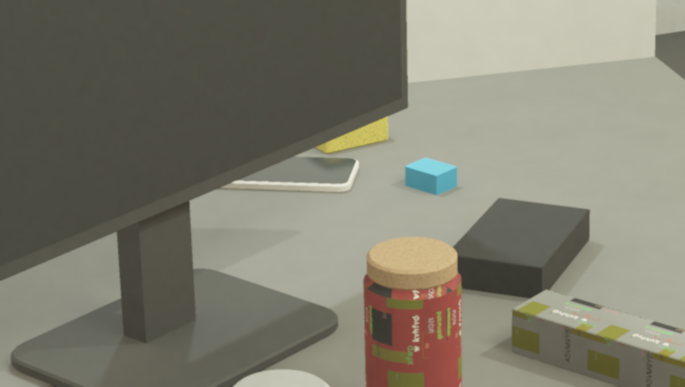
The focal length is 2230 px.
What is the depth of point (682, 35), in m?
5.087
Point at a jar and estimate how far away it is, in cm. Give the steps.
Pixel: (413, 314)
Edges: (363, 312), (460, 312)
Span in pixels = 460 - 363 = 97 px
Actual span: about 6.7 cm
Distance from the camera = focal length * actual span / span in pixels = 2230 * 6.7 / 97 = 154.0 cm
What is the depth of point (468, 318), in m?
1.770
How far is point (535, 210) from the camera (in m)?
1.902
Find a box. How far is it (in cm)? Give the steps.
Pixel: (521, 247)
Edges: (459, 240), (576, 255)
Span in pixels = sqrt((576 - 459)^2 + (255 - 240)^2) = 118 px
Actual span: about 10.3 cm
Distance from the camera = focal length * actual span / span in pixels = 2230 * 10.3 / 118 = 194.7 cm
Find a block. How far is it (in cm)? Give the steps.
Pixel: (430, 176)
Edges: (405, 169), (457, 184)
Span in pixels = sqrt((457 - 405)^2 + (184 - 169)^2) = 54 px
Actual span: about 4.9 cm
Distance from the camera = focal length * actual span / span in pixels = 2230 * 4.9 / 54 = 202.4 cm
